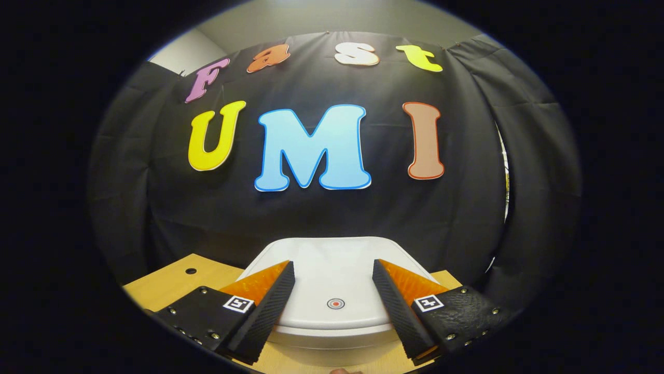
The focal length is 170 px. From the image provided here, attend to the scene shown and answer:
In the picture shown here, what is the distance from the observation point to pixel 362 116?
45.0 cm

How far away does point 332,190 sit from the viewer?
0.475m

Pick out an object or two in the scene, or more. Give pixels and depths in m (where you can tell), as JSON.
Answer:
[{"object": "white garbage bin", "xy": [332, 291], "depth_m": 0.129}, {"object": "wooden desktop", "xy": [170, 282]}]

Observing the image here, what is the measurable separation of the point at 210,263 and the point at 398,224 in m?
0.811

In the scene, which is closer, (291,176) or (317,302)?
(317,302)

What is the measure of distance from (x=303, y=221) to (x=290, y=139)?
283 mm

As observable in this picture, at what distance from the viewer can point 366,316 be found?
0.301 feet

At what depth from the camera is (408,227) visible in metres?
0.497

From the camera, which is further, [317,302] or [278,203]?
[278,203]

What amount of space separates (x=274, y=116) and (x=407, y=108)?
0.443 meters

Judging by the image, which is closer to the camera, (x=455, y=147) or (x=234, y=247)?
(x=455, y=147)

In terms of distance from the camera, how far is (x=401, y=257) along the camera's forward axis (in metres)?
0.195

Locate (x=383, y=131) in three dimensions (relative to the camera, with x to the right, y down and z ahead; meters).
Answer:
(0.148, -0.209, 0.456)

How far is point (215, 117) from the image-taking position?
47.7 centimetres

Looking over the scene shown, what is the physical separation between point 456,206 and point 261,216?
2.231ft

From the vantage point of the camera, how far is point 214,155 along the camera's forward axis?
477 mm

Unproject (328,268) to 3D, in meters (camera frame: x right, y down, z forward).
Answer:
(-0.007, 0.102, 0.175)

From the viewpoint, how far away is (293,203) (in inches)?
19.13
